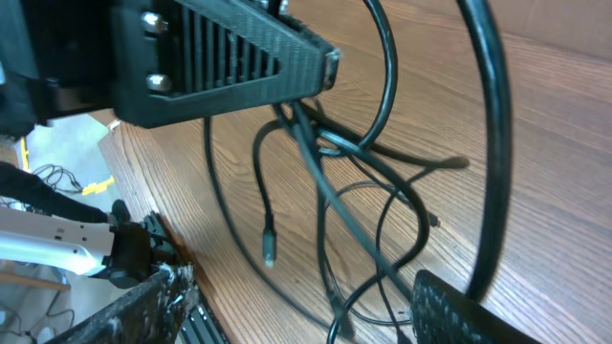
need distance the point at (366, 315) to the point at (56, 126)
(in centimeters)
The direct distance between the point at (366, 315) and the point at (56, 126) works out to 371.3 cm.
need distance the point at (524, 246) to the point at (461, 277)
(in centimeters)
The direct distance between the point at (524, 246) and the point at (461, 277) works out to 9.3 cm.
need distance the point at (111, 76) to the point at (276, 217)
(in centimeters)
The direct distance between the point at (111, 76) and the point at (276, 217) works out to 46.3 cm.
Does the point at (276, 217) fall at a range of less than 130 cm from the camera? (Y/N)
Y
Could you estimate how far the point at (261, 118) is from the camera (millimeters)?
From the lens, the point at (261, 118) is about 710 mm away.
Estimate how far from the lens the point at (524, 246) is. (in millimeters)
The camera sees the point at (524, 246) at a depth of 413 mm.
